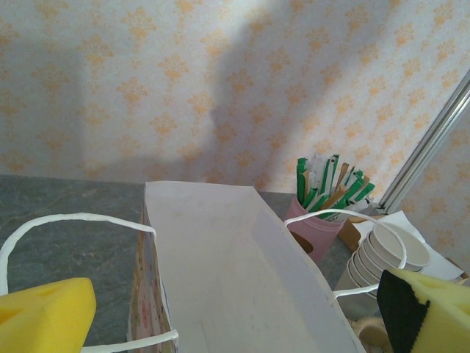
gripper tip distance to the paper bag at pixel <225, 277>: 11.5in.
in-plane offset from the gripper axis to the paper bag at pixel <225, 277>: Left: 0.5in; down: 8.0in.
